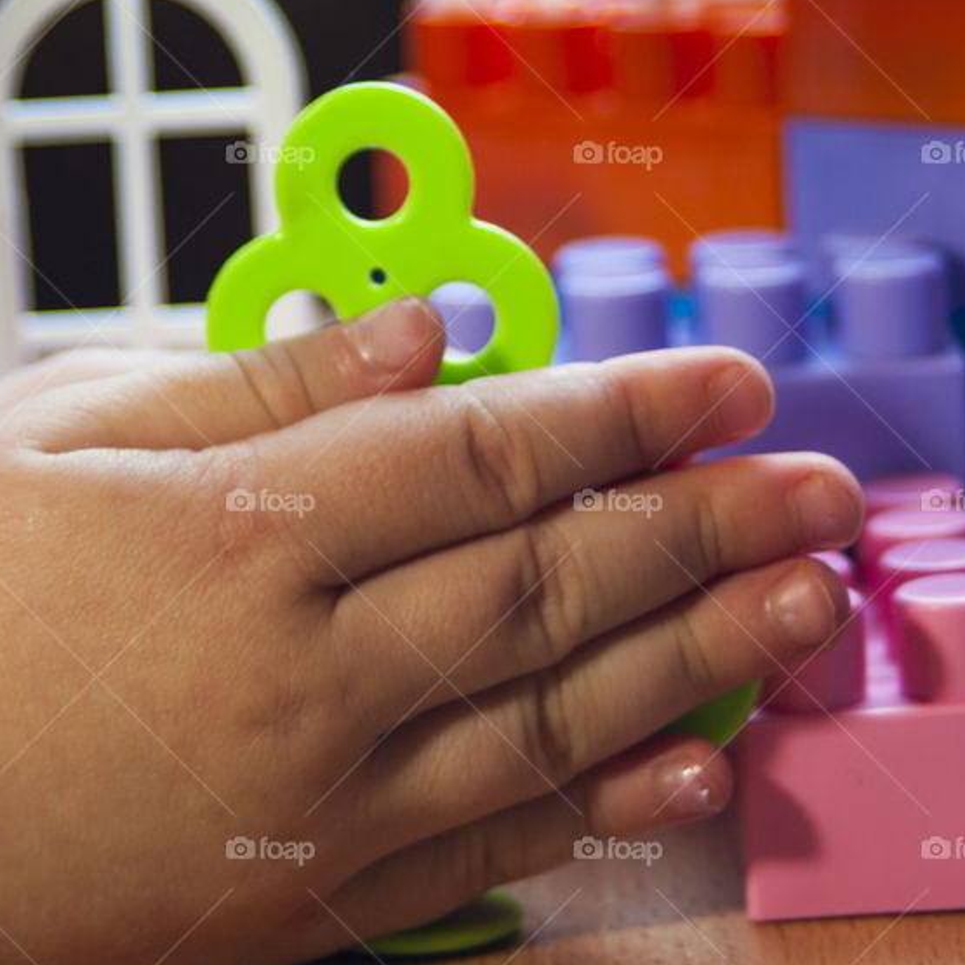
the green plastic toy key located at (x=381, y=279) max extent (inches) = 4.1
gripper opening for the green plastic toy key located at (x=381, y=279) (inches) = 1.6
the green plastic toy key located at (x=381, y=279) depth (inches) = 14.0
